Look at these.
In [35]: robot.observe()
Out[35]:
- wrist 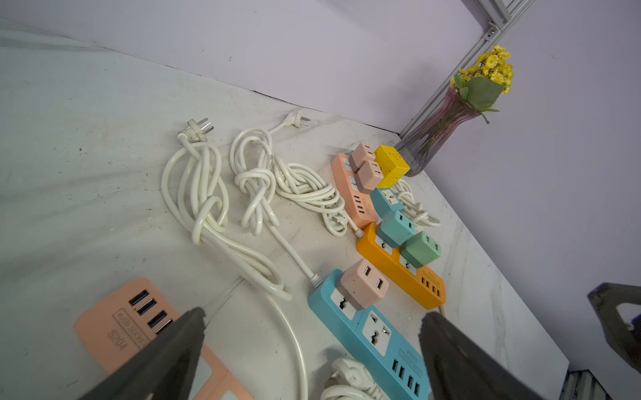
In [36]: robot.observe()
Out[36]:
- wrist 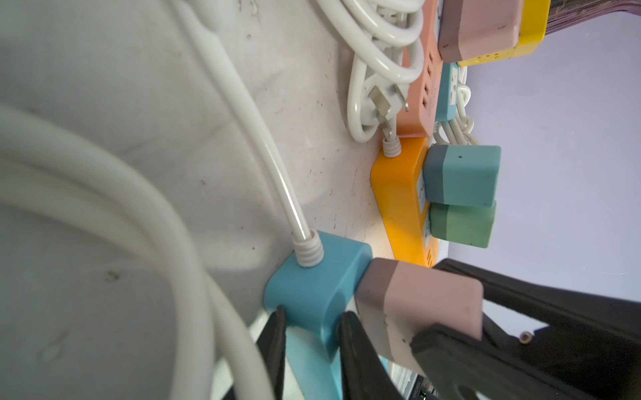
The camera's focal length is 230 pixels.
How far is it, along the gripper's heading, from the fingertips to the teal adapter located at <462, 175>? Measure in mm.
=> 88
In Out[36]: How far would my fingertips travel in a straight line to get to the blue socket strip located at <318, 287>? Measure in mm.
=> 16
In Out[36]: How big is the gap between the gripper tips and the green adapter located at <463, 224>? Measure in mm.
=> 164
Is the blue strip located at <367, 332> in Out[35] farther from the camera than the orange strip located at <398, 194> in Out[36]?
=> yes
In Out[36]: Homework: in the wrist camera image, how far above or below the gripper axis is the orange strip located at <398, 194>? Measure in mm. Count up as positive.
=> 12
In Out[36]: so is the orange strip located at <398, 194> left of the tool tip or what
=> no
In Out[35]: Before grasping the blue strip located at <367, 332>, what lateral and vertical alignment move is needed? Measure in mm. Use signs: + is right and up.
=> [60, -162]
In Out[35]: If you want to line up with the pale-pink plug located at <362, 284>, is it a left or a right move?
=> right
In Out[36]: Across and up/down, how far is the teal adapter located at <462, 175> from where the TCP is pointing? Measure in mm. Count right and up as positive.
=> [105, 28]
